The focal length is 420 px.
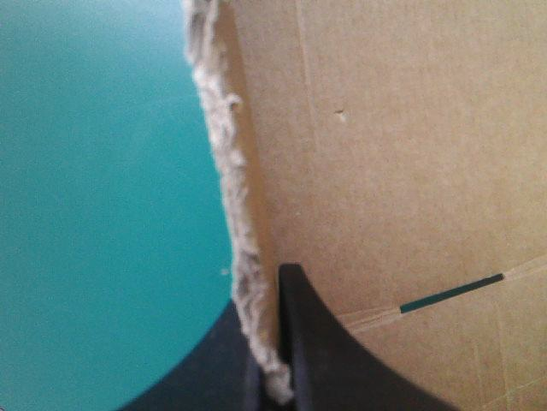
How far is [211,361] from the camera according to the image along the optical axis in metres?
0.073

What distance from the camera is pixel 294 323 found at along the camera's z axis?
8.6cm

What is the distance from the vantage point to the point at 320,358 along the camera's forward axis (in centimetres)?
7.2

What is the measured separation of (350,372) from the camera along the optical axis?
0.068 m

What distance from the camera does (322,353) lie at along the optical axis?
0.243 feet

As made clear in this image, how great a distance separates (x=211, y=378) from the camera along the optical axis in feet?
0.221

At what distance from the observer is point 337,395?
61 millimetres

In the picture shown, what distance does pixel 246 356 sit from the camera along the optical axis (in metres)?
0.074

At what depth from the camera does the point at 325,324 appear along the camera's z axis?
0.085 metres
